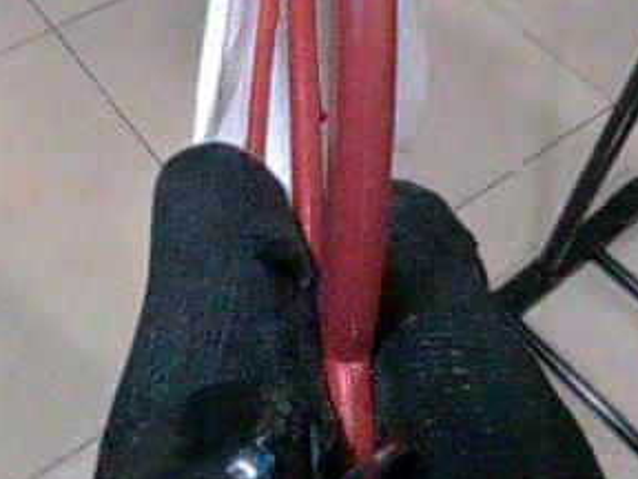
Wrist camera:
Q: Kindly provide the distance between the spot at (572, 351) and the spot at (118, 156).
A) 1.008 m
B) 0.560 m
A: B) 0.560 m
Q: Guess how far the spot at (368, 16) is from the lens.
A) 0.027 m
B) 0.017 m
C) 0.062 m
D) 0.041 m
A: C) 0.062 m
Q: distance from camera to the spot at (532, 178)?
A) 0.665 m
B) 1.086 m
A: B) 1.086 m
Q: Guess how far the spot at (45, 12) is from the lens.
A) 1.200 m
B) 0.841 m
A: A) 1.200 m
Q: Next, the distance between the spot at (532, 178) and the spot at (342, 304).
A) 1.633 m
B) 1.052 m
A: B) 1.052 m
